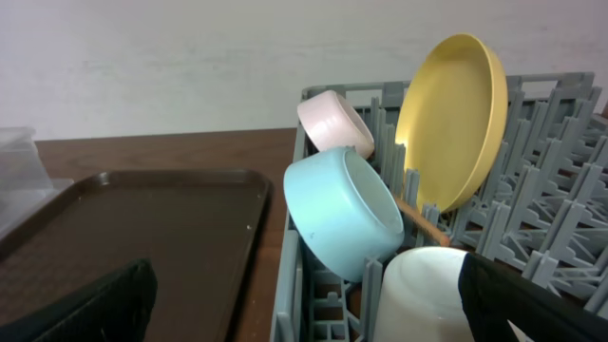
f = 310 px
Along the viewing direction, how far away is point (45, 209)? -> 40.7 cm
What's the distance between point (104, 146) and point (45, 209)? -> 22.2 cm
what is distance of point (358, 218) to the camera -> 21.9 cm
